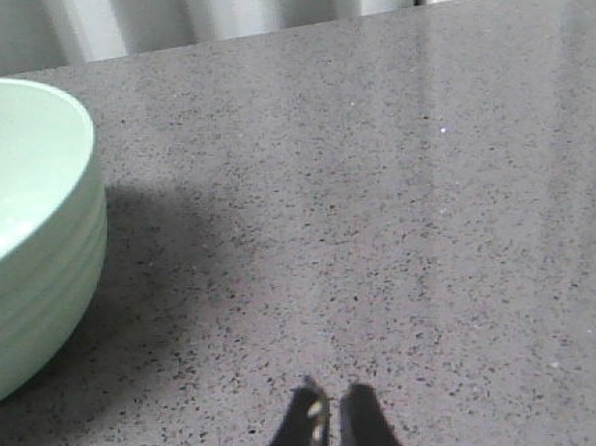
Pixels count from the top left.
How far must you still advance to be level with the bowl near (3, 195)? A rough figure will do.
10in.
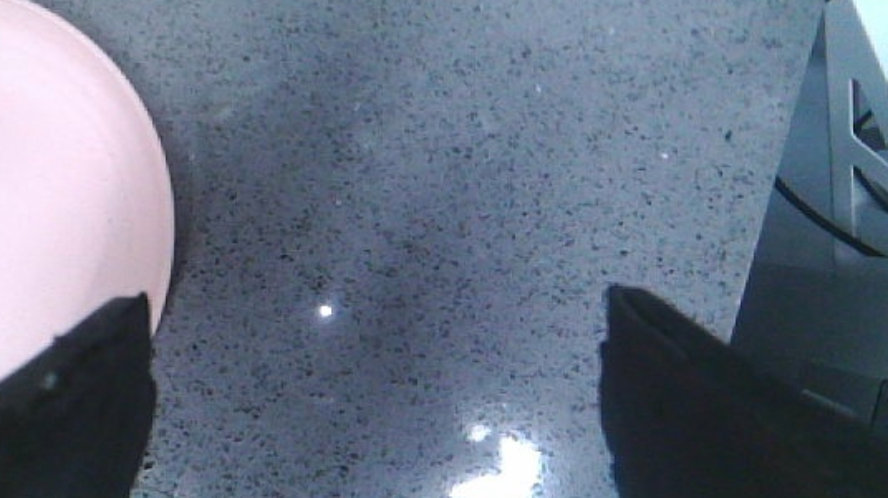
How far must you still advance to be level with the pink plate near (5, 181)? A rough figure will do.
7in.
